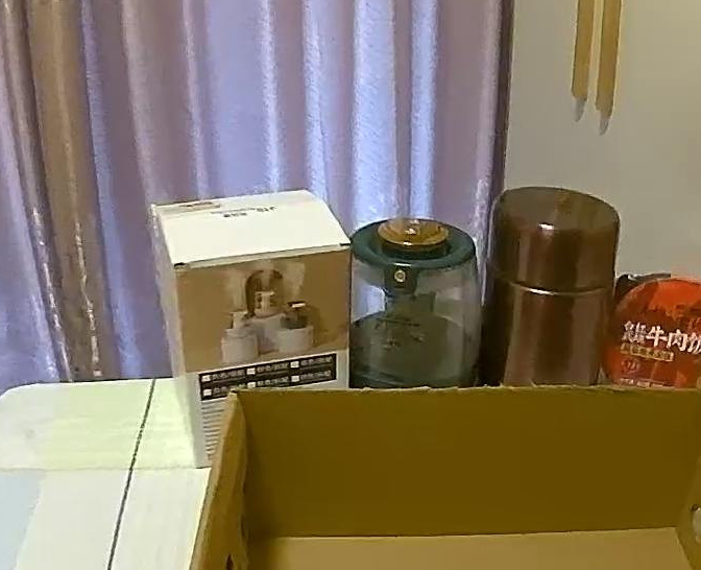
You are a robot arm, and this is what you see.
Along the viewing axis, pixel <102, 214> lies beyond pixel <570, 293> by 84.1 cm.
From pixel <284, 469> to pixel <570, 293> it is 27.2 cm.
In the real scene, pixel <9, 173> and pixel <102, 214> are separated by 20.6 cm, point to point.
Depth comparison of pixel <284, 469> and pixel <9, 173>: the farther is pixel <9, 173>.
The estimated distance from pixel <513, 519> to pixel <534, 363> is 15.5 cm.
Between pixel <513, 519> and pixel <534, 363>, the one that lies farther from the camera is pixel <534, 363>.
